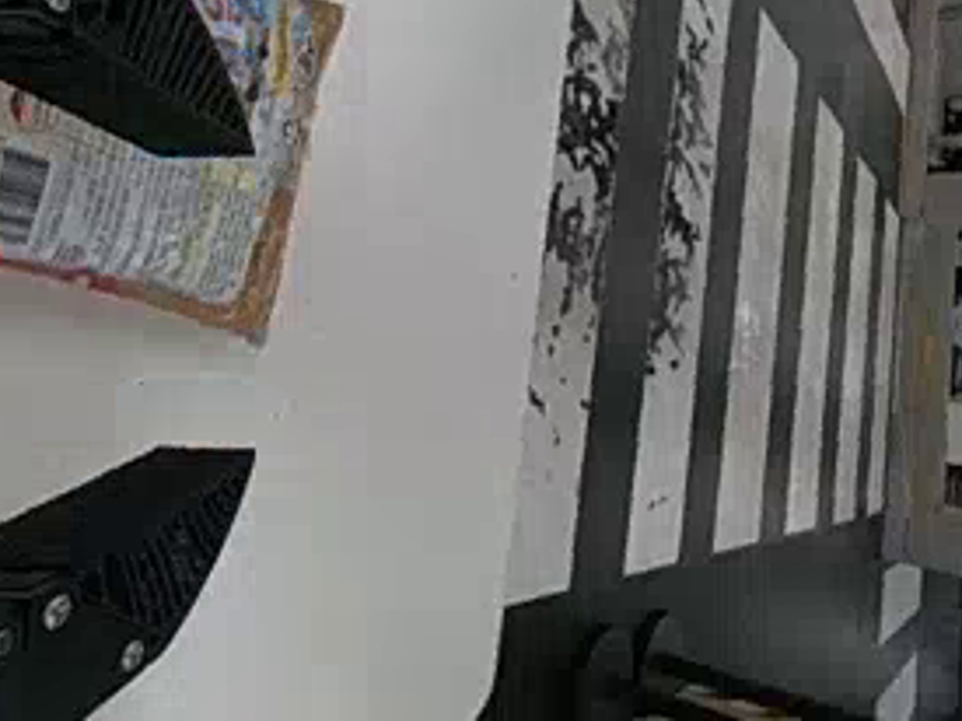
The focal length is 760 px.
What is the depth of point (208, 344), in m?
0.36
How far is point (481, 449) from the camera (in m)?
0.54
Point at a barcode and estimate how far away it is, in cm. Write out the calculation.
Pixel: (12, 204)
Endpoints: (2, 239), (25, 154)
Size in the image = sqrt((25 - 2)^2 + (239 - 154)^2) = 88 px
Actual size: about 3.0 cm
Depth = focal length * actual size / size in the image = 760 * 3.0 / 88 = 25.9 cm
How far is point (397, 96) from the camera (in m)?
0.46
